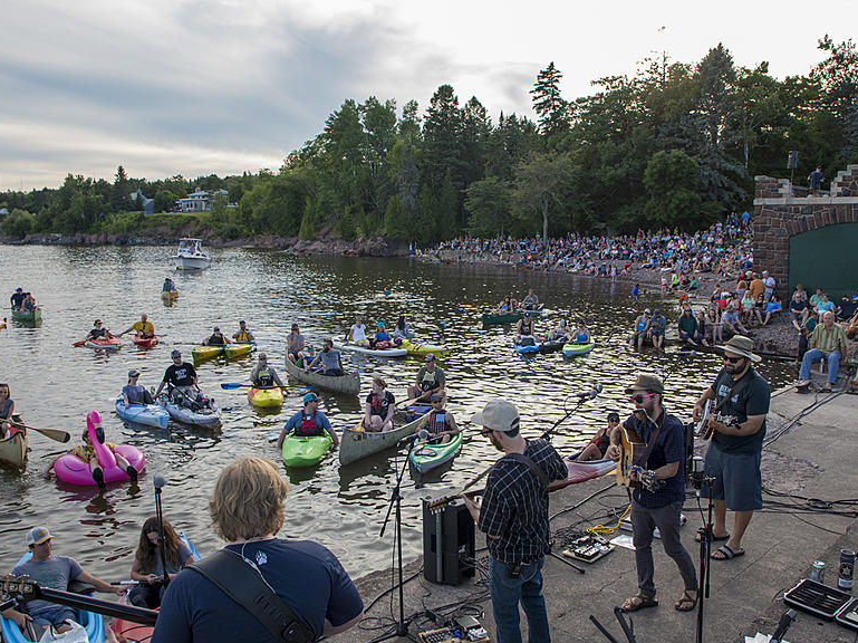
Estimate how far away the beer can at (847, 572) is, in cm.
587.5
